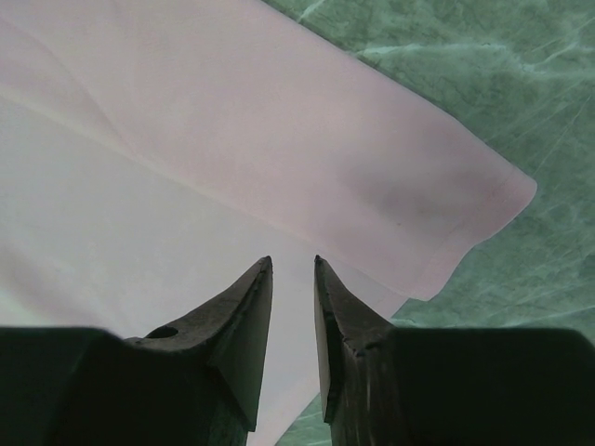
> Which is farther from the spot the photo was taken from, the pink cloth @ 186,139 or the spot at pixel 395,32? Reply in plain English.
Out of the pink cloth @ 186,139 and the spot at pixel 395,32, the one further from the camera is the pink cloth @ 186,139.
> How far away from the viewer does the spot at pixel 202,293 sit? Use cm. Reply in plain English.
The estimated depth of the spot at pixel 202,293 from the camera is 25.7 cm.
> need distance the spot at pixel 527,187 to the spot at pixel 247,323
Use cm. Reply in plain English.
The actual distance between the spot at pixel 527,187 and the spot at pixel 247,323 is close to 19.0 cm.
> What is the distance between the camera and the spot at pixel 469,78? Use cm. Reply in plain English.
In camera coordinates, the spot at pixel 469,78 has a depth of 18.2 cm.
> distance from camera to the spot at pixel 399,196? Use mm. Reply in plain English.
From the viewpoint of this photo, the spot at pixel 399,196 is 216 mm away.
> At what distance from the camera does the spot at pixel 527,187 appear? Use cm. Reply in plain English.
The estimated depth of the spot at pixel 527,187 from the camera is 21.1 cm.
